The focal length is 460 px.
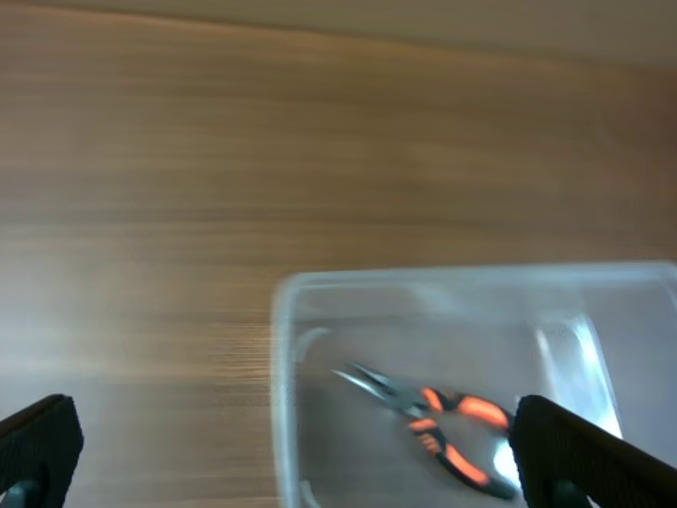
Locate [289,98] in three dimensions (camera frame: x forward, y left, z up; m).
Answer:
(0.478, 0.052, 0.163)

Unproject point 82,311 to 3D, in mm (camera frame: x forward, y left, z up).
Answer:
(360, 211, -47)

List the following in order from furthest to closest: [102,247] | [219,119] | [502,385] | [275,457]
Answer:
[219,119]
[502,385]
[102,247]
[275,457]

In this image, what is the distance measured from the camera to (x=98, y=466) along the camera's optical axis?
324 millimetres

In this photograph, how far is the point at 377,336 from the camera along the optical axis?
402 mm

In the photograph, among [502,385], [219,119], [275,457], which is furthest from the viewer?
[219,119]

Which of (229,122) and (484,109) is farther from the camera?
(484,109)

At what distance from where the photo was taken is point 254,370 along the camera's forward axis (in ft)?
1.22

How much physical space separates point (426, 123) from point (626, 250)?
241 millimetres

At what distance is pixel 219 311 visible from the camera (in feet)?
1.26

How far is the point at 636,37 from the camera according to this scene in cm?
56.0

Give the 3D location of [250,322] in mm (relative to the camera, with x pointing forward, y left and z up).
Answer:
(385, 75, -58)

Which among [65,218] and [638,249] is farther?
[638,249]

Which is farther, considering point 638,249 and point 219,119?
point 638,249

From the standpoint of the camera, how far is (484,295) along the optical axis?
1.435ft

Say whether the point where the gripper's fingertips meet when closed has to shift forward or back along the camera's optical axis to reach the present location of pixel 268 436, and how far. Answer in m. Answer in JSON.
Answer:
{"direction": "forward", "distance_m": 0.262}

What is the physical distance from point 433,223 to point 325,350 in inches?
6.53

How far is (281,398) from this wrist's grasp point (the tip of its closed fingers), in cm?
28.8

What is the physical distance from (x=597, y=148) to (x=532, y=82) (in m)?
0.10

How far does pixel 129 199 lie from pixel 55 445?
36.0 cm

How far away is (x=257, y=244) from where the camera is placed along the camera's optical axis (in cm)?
41.1

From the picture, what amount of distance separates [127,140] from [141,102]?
4.7cm

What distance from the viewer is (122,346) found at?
14.06 inches

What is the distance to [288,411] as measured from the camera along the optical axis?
366 millimetres

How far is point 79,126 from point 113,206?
0.10 meters

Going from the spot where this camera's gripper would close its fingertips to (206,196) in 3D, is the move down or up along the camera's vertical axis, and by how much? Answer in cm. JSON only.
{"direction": "up", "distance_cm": 8.7}

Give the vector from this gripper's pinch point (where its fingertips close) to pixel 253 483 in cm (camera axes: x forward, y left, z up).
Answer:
(24.7, 5.6, -14.0)
